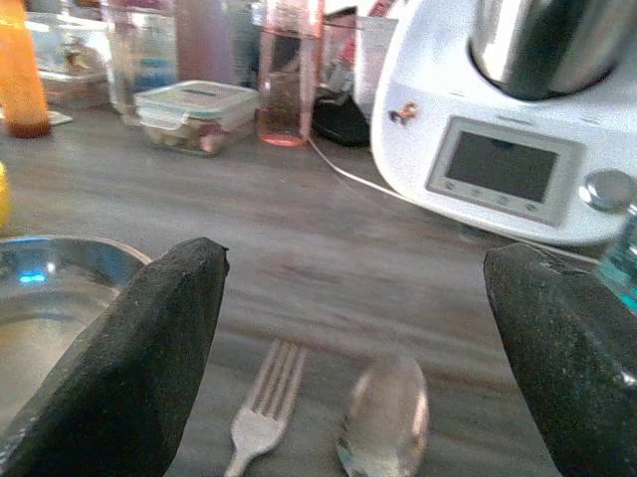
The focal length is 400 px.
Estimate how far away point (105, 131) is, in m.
0.529
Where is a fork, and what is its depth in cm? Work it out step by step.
Position in the image: (261, 407)
Endpoints: (244, 402), (287, 423)
Size in pixels = √((287 - 244)² + (423 - 402)²) = 48 px
True size ≈ 2.4 cm
Depth = focal length · true size / size in pixels = 400 · 2.4 / 48 = 20.0 cm
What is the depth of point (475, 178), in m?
0.384
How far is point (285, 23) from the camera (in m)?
0.501
